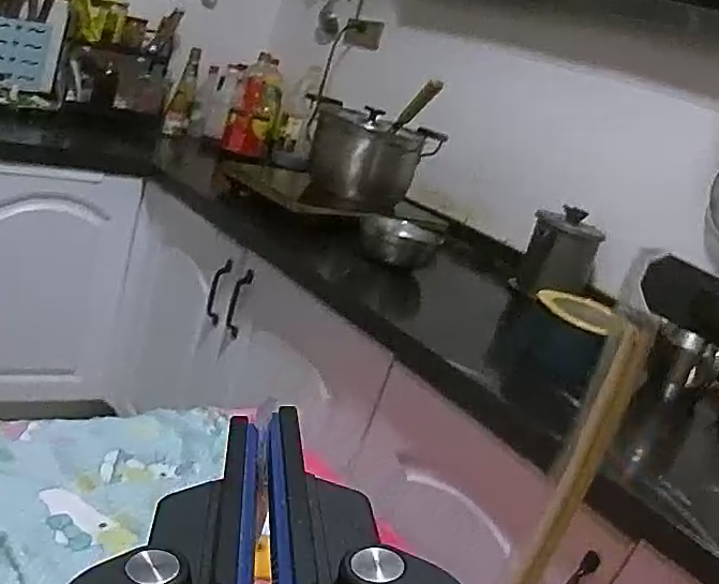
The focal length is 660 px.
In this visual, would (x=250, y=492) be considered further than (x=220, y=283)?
No

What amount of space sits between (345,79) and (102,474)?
143.5 cm

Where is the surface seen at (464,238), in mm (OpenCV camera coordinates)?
(236, -118, 1464)

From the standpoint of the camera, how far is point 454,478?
30.23 inches

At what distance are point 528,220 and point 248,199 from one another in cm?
58.0

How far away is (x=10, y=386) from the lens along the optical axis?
1399mm

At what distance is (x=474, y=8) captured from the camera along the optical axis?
1460mm

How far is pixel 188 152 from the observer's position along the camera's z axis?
155.2 centimetres

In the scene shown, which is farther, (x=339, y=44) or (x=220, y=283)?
(x=339, y=44)

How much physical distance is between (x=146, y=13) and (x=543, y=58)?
45.54 inches

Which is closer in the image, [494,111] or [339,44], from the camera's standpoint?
[494,111]

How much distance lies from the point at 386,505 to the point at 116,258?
905mm

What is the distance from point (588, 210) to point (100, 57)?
132.6cm

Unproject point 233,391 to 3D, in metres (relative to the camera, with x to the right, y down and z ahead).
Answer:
(-0.219, 0.175, 1.133)

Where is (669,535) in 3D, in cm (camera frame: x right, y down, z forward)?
(29.8, 22.4, 54.3)

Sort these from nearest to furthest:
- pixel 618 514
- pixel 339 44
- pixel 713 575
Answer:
pixel 713 575 < pixel 618 514 < pixel 339 44

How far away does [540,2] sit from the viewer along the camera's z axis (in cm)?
132.3

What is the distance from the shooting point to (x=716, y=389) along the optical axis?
3.165ft

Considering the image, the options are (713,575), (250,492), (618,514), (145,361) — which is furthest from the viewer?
(145,361)

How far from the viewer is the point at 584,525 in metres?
0.632

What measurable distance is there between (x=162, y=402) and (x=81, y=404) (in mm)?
352

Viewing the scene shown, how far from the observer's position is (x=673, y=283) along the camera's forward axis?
7.68 inches

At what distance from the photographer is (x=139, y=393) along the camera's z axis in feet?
4.648
